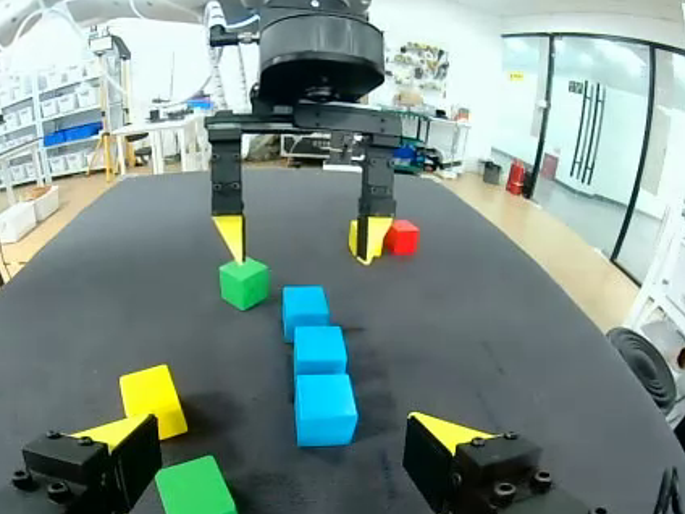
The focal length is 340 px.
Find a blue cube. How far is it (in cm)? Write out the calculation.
Pixel: (325, 406)
Edge pixels: (296, 409), (356, 409)
Size in pixels = 356 − 296 = 60 px
Actual size ≈ 3.1 cm
Distance from the camera = focal length × actual size ÷ size in pixels = 340 × 3.1 ÷ 60 = 17.6 cm
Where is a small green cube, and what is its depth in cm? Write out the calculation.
Pixel: (243, 282)
Edge pixels: (220, 284), (268, 284)
Size in pixels = 268 − 220 = 48 px
Actual size ≈ 4.1 cm
Distance from the camera = focal length × actual size ÷ size in pixels = 340 × 4.1 ÷ 48 = 29.0 cm
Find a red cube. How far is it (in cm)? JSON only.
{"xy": [404, 236], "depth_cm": 36.3}
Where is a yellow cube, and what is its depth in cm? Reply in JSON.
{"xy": [149, 391], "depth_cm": 16.7}
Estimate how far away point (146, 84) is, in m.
3.379
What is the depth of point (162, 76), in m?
3.351
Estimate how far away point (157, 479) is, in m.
0.128
